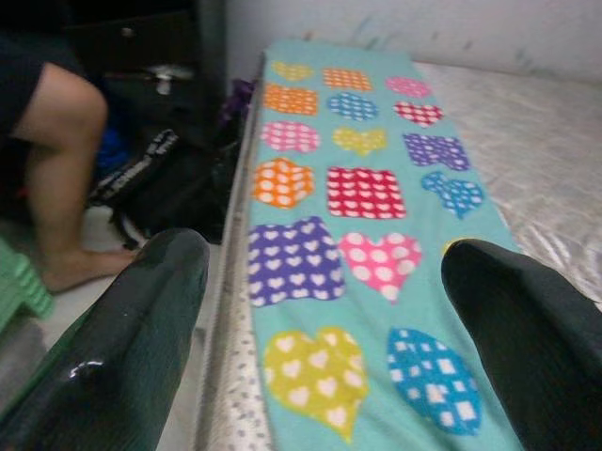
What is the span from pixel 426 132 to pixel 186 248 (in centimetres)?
88.9

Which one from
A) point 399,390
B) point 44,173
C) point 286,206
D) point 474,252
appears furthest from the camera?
point 44,173

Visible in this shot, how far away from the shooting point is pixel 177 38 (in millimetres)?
895

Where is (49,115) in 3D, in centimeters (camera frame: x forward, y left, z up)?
(67.2, 45.3, 19.2)

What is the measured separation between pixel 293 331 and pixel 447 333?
0.195 metres

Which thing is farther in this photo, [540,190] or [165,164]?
[165,164]

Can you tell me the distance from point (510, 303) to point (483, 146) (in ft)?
3.028

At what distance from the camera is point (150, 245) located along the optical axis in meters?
0.087

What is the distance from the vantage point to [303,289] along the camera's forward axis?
493 mm

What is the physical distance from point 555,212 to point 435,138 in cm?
29.2

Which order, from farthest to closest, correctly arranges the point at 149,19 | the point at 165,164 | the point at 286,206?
the point at 165,164 → the point at 149,19 → the point at 286,206

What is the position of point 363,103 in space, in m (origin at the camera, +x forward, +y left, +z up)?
(0.956, -0.148, 0.301)

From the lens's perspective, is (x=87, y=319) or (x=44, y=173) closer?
(x=87, y=319)

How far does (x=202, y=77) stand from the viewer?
96.6 centimetres

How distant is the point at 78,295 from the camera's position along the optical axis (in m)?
0.921

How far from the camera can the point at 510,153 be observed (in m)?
0.881

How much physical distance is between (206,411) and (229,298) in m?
0.138

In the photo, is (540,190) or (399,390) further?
(540,190)

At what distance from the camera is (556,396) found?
62mm

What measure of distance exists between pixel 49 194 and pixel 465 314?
891 mm

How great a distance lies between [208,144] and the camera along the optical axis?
1009 millimetres

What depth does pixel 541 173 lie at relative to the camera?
0.834 m

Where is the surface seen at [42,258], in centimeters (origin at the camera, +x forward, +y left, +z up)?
(83.3, 57.6, -7.8)
